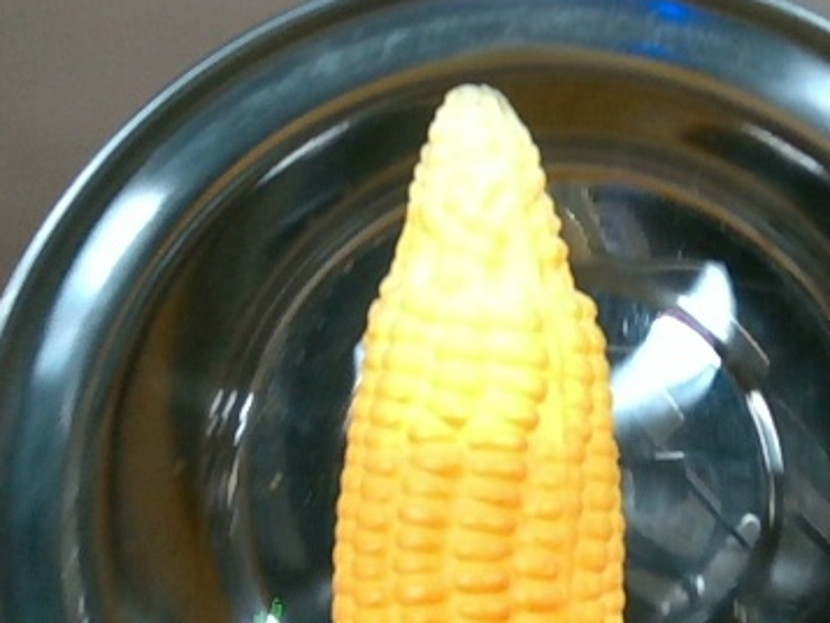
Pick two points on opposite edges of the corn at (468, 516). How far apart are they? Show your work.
Physical span ≈ 4.2 cm
Opposite edges: (338, 516), (619, 516)
Apparent span = 619 − 338 = 281 px
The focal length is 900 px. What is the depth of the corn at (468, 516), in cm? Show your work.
Distance = focal length × physical span / apparent span = 900 × 4.2 / 281 = 13.5 cm
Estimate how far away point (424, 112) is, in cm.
18.8
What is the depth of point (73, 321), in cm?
18.4
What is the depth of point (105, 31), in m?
0.322
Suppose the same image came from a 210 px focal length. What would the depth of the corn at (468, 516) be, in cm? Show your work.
Distance = focal length × physical span / apparent span = 210 × 4.2 / 281 = 3.1 cm
